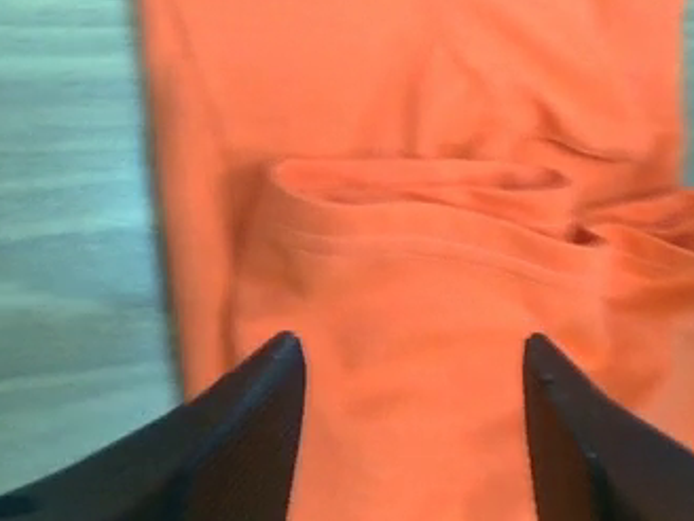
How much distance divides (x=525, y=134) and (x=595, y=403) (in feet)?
0.581

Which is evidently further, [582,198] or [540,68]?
[582,198]

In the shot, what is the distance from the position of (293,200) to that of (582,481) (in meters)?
0.145

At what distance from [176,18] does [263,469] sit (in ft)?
0.490

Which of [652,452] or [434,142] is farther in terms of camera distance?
[434,142]

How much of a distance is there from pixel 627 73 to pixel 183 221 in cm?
17.2

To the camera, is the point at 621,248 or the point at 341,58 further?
the point at 621,248

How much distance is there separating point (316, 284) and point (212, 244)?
0.098 ft

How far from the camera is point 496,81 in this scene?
255 mm

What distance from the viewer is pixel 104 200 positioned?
22.3cm

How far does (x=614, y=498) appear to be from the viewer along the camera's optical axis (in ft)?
0.245

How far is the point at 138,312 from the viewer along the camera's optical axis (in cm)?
22.9

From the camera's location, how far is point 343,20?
237mm

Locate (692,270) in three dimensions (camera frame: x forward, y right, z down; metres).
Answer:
(0.287, 0.125, 0.004)

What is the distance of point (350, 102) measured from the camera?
0.785ft

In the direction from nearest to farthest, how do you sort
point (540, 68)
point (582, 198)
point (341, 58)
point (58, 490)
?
point (58, 490)
point (341, 58)
point (540, 68)
point (582, 198)

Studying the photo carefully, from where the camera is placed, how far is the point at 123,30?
0.223 m

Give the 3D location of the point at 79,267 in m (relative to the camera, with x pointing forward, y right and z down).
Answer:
(0.221, -0.068, 0.002)

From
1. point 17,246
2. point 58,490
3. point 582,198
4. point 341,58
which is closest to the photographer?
point 58,490

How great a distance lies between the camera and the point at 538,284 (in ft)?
0.821

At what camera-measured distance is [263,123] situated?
23.0cm

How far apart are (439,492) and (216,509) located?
192 mm

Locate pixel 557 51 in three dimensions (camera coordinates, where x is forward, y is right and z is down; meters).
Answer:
(0.271, 0.071, -0.070)
